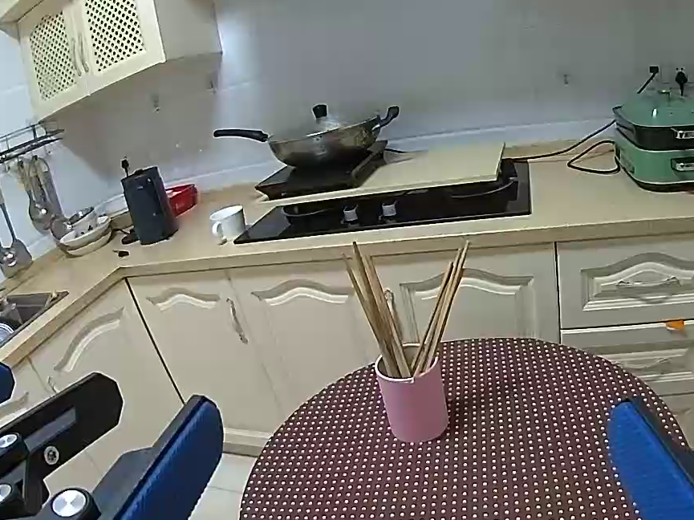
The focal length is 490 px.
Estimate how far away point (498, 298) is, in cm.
105.7
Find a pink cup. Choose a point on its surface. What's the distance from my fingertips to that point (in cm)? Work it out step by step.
Where the fingertips would meet: at (418, 400), depth ≈ 12.9 cm
Pink cup: at (413, 401), depth ≈ 57.7 cm
Forward = object depth - fingertip depth = 57.7 - 12.9 = 44.8 cm
Right of the fingertips ≈ -0.2 cm
Down from the fingertips ≈ 12.8 cm
Straight-line distance = √(forward² + right² + down²) = √(44.8² + (-0.2)² + 12.8²) = 46.6 cm
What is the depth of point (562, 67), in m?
1.32
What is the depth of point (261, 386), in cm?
134.8
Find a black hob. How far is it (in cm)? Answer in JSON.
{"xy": [506, 195], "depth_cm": 114.8}
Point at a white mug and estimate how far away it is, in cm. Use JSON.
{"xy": [225, 224], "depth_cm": 121.5}
